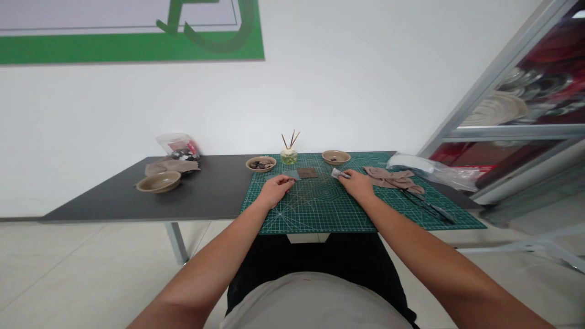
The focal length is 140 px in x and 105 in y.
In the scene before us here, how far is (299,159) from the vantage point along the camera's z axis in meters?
0.626

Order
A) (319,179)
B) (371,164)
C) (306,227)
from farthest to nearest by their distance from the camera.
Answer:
(371,164)
(319,179)
(306,227)

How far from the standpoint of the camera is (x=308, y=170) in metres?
0.547

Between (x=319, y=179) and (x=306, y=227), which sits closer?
(x=306, y=227)

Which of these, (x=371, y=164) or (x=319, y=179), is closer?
(x=319, y=179)

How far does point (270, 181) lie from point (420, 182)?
19.71 inches

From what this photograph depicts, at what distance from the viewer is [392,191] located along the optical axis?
1.450 ft

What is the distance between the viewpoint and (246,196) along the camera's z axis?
1.422ft

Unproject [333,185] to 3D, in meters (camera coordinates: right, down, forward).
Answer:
(0.146, 0.089, 0.473)

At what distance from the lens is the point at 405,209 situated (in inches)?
15.04

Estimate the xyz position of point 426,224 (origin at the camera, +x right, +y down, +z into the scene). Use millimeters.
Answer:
(335, 193, 349)

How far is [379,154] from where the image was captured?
65.2 centimetres

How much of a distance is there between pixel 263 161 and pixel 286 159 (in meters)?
0.095

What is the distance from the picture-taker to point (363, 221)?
0.355 meters

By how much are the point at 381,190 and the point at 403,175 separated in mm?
125

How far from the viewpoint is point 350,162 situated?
598mm

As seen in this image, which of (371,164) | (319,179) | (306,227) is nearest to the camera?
(306,227)

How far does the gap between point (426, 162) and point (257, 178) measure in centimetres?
61.8

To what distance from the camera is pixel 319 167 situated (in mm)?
571

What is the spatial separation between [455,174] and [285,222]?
624 millimetres

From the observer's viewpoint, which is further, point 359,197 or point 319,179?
point 319,179

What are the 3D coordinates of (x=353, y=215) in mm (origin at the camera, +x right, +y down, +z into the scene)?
(164, 175, 369)

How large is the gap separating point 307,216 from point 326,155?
0.351m
